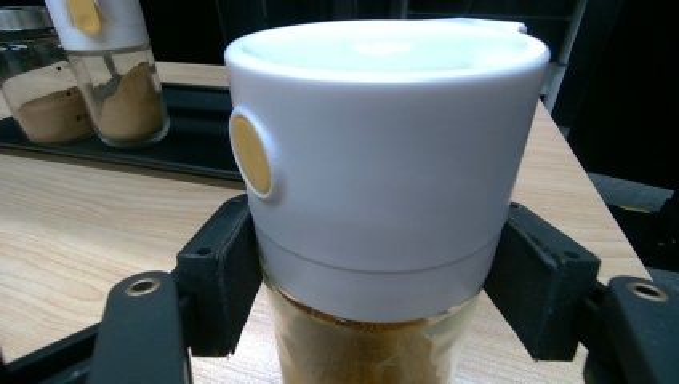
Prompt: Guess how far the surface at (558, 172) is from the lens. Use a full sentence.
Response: The surface at (558, 172) is at a depth of 26.3 cm.

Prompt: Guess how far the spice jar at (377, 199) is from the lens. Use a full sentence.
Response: The spice jar at (377, 199) is at a depth of 5.4 cm.

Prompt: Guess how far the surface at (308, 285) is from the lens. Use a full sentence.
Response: The surface at (308, 285) is at a depth of 6.7 cm.

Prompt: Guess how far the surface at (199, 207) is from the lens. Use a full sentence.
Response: The surface at (199, 207) is at a depth of 23.3 cm.

